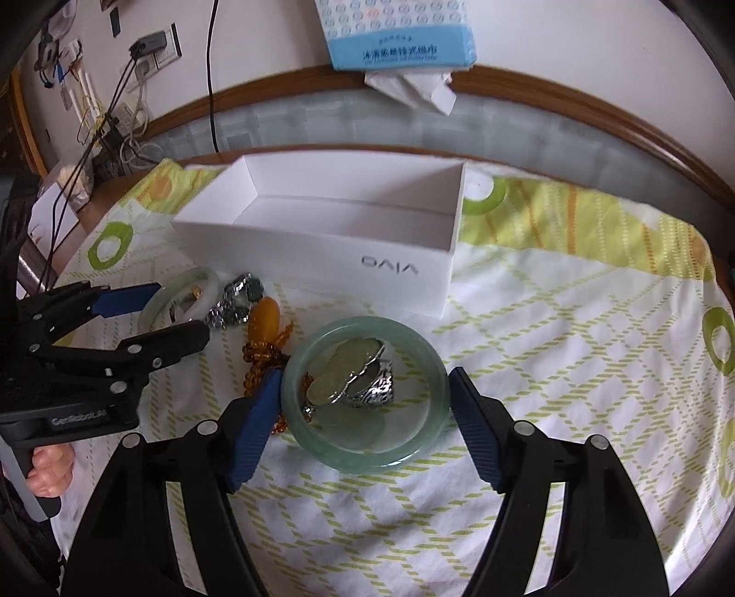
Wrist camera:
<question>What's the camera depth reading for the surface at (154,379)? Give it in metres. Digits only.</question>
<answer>0.137</answer>
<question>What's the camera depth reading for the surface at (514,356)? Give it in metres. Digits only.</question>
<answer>0.128</answer>
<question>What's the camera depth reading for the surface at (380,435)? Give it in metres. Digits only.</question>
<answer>0.112</answer>
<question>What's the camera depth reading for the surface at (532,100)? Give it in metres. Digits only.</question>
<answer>0.217</answer>
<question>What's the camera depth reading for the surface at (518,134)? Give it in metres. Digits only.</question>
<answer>0.289</answer>
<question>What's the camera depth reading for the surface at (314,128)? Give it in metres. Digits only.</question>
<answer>0.380</answer>
